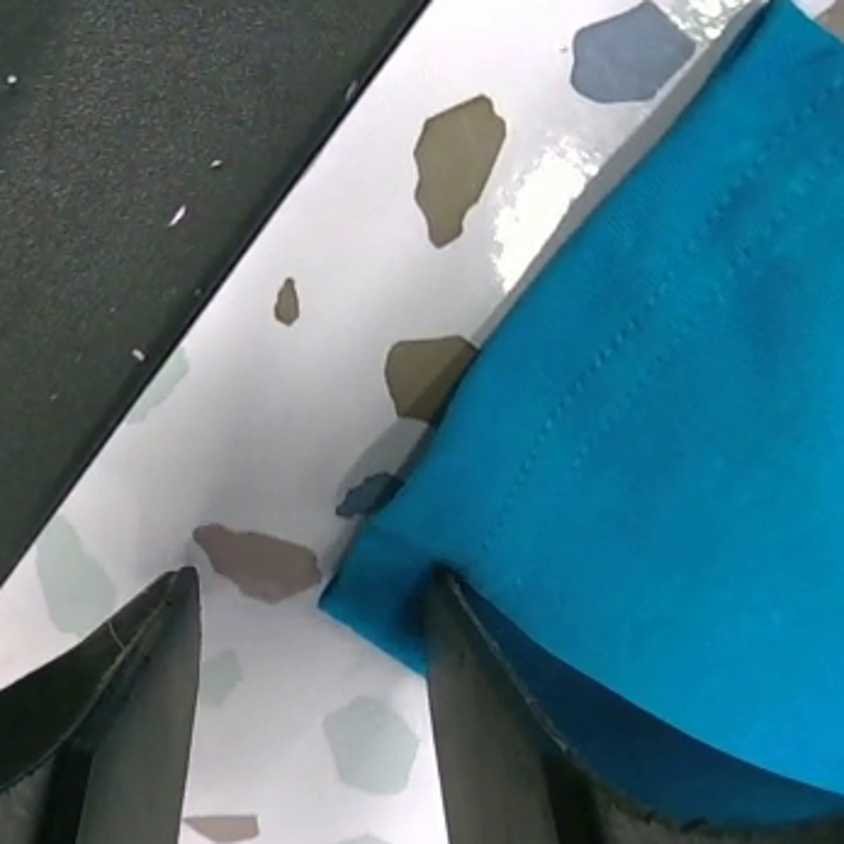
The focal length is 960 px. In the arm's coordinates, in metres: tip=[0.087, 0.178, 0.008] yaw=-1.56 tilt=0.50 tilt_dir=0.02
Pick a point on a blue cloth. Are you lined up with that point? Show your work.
Blue cloth: pixel (752, 460)
Spot straight below the gripper: (307, 582)
Offset right in the picture: about 0.067 m
Offset up in the picture: about 0.021 m
Picture right, in the arm's axes = (cos(yaw), sin(yaw)) = (cos(-1.56), sin(-1.56)) = (0.011, -1.000)
Picture up, in the arm's axes = (-sin(yaw), cos(yaw)) = (1.000, 0.011)
Move = offset right * picture right + offset up * picture up = 0.067 * (0.011, -1.000) + 0.021 * (1.000, 0.011) = (0.022, -0.067) m
New position = tip + move = (0.087, 0.178) + (0.022, -0.067) = (0.109, 0.111) m
Length of the move = sqrt(0.022^2 + (-0.067)^2) = 0.071 m
Lined up (within 0.02 m)? 0.071 >= 0.02, so no
